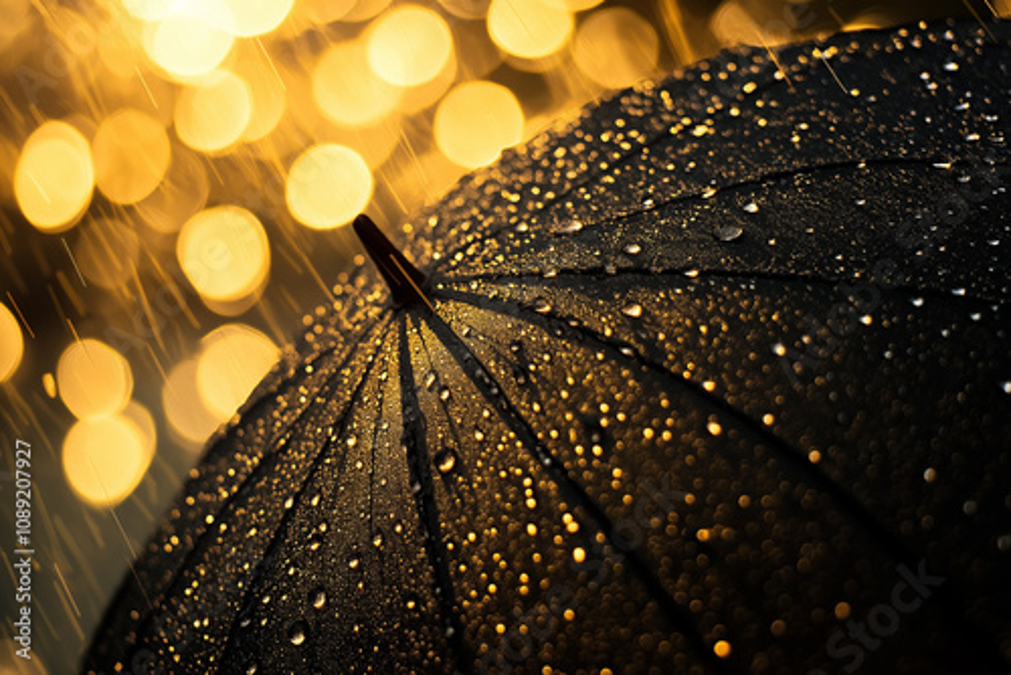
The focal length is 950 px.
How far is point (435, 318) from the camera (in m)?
0.49
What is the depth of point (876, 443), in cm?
37.8
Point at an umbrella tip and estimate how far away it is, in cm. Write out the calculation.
Pixel: (391, 263)
Edge pixels: (356, 217), (429, 306)
Apparent span = √((429 − 356)² + (306 − 217)²) = 115 px
Physical span ≈ 6.0 cm
Distance = focal length × physical span ÷ apparent span = 950 × 6.0 ÷ 115 = 49.6 cm
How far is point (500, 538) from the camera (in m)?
0.41
